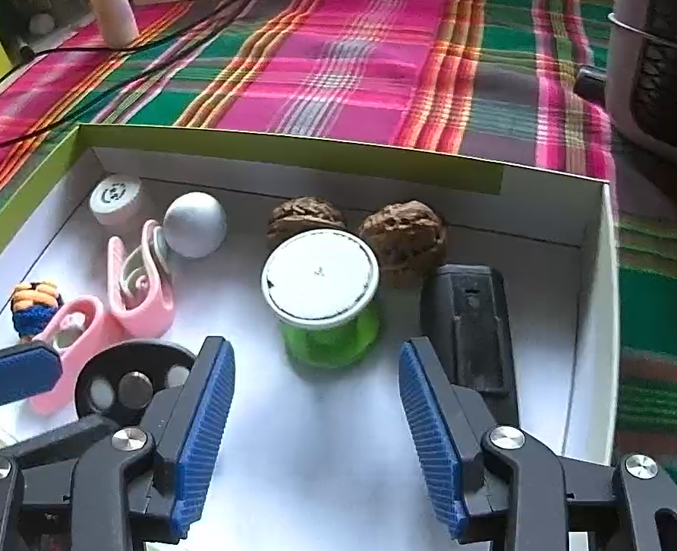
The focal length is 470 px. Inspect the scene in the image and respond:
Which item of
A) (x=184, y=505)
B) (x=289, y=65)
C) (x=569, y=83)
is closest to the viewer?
(x=184, y=505)

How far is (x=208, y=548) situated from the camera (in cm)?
12.0

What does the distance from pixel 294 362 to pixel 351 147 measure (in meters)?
0.078

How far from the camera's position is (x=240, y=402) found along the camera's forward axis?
0.149m

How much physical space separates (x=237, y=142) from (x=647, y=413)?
18.3 cm

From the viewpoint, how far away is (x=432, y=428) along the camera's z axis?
0.089m

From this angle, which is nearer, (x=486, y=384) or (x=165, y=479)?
(x=165, y=479)

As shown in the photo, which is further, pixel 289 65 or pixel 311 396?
pixel 289 65

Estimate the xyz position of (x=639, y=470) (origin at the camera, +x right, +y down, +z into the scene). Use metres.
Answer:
(0.056, 0.037, 0.068)

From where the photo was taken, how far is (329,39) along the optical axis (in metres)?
0.283

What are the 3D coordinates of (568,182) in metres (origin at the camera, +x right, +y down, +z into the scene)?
(0.076, -0.029, 0.139)

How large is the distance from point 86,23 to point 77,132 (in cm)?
34.1

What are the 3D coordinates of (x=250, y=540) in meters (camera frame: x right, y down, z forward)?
(-0.025, 0.079, 0.121)

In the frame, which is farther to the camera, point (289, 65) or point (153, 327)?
point (289, 65)

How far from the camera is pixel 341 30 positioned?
11.43 inches

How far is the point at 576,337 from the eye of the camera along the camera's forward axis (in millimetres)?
144

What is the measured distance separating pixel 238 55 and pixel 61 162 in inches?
5.79

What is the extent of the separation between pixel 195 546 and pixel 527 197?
6.12 inches

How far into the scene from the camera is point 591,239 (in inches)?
5.77

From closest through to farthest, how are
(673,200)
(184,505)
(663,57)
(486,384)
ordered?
(184,505) < (486,384) < (663,57) < (673,200)

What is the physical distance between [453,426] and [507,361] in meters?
0.048

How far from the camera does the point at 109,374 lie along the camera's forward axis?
0.434 ft

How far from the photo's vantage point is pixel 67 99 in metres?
0.295
